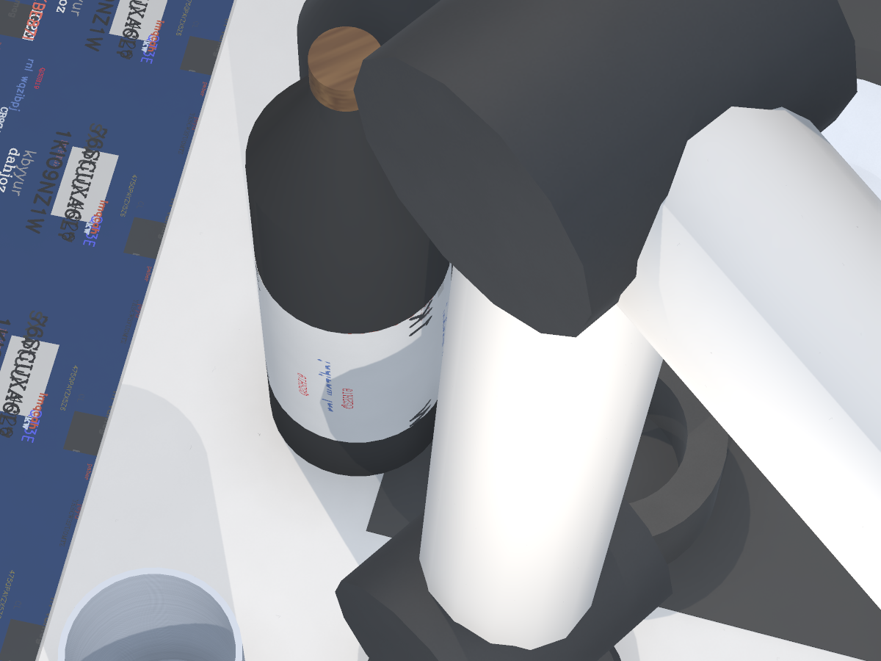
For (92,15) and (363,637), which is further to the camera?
(92,15)

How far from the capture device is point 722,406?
0.76 metres

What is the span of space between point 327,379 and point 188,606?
0.12 meters

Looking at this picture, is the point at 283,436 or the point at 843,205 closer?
the point at 843,205

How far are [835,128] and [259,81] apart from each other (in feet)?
0.98

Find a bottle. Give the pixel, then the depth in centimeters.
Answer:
(342, 277), 119.4 centimeters

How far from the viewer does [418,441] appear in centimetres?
137.1

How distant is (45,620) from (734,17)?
1.55 meters

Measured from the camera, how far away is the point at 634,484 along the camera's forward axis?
4.526ft

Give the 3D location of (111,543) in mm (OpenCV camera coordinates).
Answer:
(-159, 103, 1364)

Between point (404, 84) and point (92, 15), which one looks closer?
point (404, 84)

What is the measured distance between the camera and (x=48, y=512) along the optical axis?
2255 mm

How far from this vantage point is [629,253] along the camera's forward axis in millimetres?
750

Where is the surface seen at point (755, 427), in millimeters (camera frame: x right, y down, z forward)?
(84, 26, 757)

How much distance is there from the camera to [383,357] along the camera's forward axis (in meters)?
1.27

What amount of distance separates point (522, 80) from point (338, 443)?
0.63 meters

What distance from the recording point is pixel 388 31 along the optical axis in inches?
48.59

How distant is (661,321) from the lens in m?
0.76
